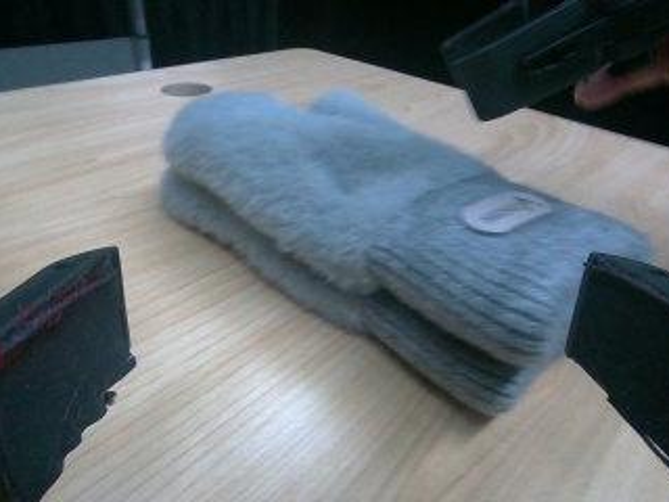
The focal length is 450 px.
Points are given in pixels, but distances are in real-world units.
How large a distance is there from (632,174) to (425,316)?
0.284 metres

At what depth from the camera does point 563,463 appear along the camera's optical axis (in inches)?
5.88

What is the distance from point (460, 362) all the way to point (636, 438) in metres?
0.065

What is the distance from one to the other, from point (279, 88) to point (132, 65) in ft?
3.838

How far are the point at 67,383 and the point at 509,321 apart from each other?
11.8cm

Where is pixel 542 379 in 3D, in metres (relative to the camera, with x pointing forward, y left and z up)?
(0.178, -0.079, -0.049)

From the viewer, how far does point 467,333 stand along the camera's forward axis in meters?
0.150

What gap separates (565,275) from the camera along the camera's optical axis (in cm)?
14.0

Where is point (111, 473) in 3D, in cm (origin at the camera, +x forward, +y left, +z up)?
(12.8, 6.6, -6.6)

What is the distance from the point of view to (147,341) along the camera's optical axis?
0.172 meters

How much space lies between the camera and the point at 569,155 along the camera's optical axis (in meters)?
0.379

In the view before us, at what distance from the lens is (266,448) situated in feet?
0.464

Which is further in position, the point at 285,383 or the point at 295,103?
the point at 295,103

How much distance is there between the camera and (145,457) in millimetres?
134

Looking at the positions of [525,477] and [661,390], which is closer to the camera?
[661,390]

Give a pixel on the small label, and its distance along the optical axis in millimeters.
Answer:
[504, 212], 173 millimeters

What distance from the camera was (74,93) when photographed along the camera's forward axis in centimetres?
41.1

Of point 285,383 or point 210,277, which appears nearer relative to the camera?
point 285,383
